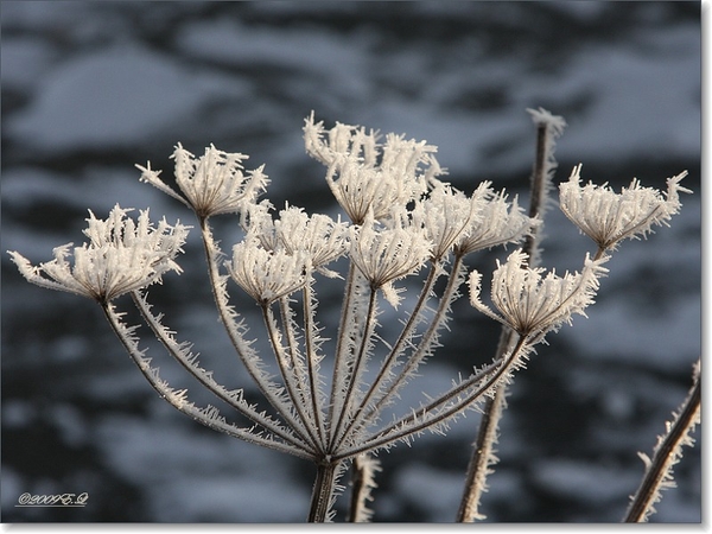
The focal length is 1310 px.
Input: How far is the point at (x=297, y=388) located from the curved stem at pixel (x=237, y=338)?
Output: Close to 1.5 cm.
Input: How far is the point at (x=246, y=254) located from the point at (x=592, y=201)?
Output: Close to 6.6 cm.
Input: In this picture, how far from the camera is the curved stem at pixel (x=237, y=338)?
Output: 24.1 cm or so.
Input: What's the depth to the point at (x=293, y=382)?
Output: Estimated at 24.3 cm.
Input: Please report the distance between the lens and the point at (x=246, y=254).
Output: Approximately 22.9 cm.
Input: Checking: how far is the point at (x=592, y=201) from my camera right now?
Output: It's 24.5 cm away.
